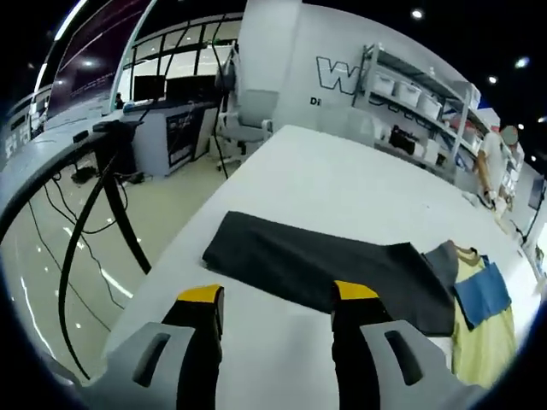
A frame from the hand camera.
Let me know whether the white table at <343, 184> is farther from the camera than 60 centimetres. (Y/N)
N
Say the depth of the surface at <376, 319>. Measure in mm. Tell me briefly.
The range from the camera to the surface at <376, 319> is 60 millimetres.
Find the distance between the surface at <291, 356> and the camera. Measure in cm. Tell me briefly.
The depth of the surface at <291, 356> is 10.0 centimetres.
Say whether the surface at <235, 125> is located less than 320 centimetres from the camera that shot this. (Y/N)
Y
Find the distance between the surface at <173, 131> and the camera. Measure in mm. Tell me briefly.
The surface at <173, 131> has a depth from the camera of 1464 millimetres.
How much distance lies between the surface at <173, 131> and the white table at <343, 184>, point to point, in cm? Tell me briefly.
The distance of the surface at <173, 131> from the white table at <343, 184> is about 173.8 centimetres.
